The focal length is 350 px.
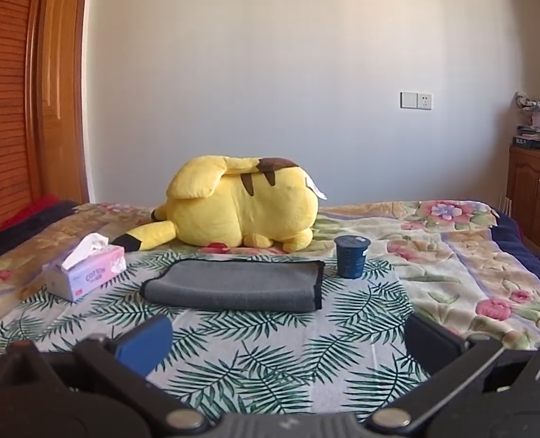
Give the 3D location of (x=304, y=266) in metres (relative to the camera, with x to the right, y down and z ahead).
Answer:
(0.064, 0.089, 0.655)

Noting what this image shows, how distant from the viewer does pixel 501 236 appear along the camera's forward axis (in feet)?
2.781

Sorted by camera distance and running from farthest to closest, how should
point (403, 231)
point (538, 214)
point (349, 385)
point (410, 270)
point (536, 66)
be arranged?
point (536, 66) → point (538, 214) → point (403, 231) → point (410, 270) → point (349, 385)

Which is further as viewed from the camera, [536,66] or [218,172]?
[536,66]

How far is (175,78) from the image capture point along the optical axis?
5.833ft

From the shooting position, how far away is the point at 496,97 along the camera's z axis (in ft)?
5.037

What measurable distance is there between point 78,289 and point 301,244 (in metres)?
0.512

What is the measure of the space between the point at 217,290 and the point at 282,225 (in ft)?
1.064

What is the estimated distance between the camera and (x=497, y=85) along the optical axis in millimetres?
1515

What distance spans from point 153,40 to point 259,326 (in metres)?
1.831

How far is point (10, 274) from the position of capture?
620 mm

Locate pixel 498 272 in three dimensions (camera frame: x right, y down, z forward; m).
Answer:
(0.494, 0.113, 0.640)

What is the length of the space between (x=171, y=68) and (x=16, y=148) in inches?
43.58

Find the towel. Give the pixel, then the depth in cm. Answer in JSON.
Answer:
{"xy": [236, 290], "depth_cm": 55.7}

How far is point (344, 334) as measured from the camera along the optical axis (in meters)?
0.452

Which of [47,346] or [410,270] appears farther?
[410,270]

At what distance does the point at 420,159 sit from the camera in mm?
1707

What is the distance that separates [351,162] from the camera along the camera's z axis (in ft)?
5.814
